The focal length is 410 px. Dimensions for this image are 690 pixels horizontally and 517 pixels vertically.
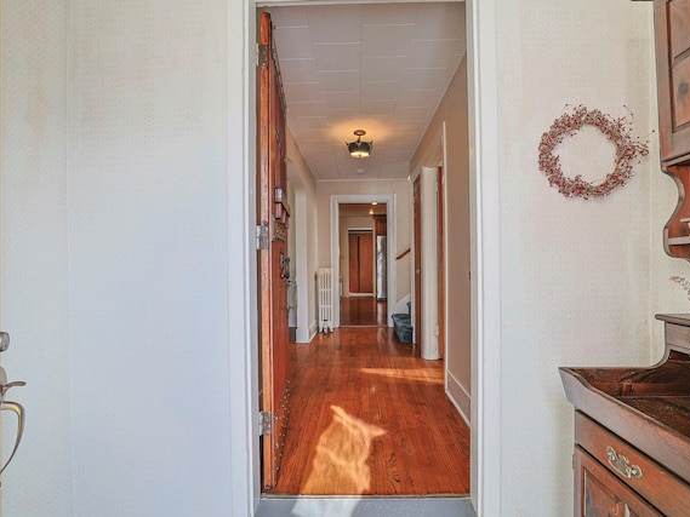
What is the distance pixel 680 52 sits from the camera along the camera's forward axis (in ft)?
3.70

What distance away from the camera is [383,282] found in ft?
38.5

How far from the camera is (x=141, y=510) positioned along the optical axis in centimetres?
155

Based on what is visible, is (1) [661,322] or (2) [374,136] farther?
(2) [374,136]

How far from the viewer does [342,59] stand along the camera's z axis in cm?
265

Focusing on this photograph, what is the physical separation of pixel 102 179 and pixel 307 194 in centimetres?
418

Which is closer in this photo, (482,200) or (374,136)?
(482,200)

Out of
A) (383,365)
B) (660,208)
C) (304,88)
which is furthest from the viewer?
(383,365)

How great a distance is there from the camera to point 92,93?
1.57 m

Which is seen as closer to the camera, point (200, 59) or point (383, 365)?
point (200, 59)

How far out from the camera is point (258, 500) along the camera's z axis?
5.64ft

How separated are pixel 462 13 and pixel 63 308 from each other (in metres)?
2.31

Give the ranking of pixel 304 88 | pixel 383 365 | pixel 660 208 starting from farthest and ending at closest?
pixel 383 365 > pixel 304 88 > pixel 660 208

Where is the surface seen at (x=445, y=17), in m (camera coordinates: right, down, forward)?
(0.54, -1.29, 2.18)

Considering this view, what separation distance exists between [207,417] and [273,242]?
834 millimetres

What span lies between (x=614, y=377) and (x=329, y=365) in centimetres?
325

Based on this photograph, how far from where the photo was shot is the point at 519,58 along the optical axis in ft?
5.05

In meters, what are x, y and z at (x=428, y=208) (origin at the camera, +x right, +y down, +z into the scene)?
(0.89, -0.53, 4.31)

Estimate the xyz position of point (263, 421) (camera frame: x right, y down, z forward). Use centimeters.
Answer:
(-36, 73, 181)

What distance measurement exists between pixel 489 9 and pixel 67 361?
2.07 m

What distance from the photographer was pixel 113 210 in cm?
157

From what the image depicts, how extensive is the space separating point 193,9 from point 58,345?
53.5 inches

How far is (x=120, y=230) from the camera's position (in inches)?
61.9
